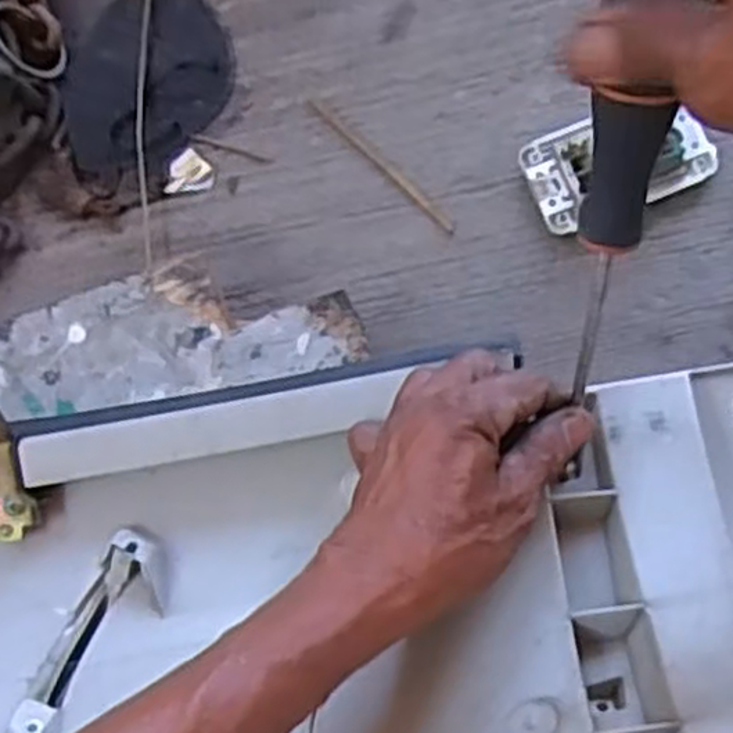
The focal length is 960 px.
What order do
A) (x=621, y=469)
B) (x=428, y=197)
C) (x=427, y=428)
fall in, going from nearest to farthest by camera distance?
(x=427, y=428), (x=621, y=469), (x=428, y=197)

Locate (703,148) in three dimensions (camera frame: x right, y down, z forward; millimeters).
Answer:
(207, -129, 603)

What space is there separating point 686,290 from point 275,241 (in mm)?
258

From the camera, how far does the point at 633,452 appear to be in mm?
439

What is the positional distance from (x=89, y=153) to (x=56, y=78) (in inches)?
2.09

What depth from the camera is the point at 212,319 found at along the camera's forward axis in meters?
0.577

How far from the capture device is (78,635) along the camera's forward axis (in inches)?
17.92

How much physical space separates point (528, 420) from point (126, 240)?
0.335 m

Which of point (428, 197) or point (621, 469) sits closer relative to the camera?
point (621, 469)

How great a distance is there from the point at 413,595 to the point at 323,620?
3.6 centimetres

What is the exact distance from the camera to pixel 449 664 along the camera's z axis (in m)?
0.411

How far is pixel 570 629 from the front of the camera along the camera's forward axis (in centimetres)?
40.5

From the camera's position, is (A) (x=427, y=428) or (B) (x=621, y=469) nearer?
(A) (x=427, y=428)

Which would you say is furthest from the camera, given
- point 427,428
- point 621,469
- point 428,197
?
point 428,197

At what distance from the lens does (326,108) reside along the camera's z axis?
0.664 meters

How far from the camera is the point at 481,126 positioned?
644mm

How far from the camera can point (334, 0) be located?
687mm

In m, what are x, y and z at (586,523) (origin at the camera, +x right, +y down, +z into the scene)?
(0.104, 0.074, 0.438)

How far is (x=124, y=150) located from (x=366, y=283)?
0.584 feet

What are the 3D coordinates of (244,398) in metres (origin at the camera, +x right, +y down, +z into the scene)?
(-0.056, 0.018, 0.467)

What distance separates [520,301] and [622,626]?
246 millimetres

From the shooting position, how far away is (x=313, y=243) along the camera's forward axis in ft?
2.088
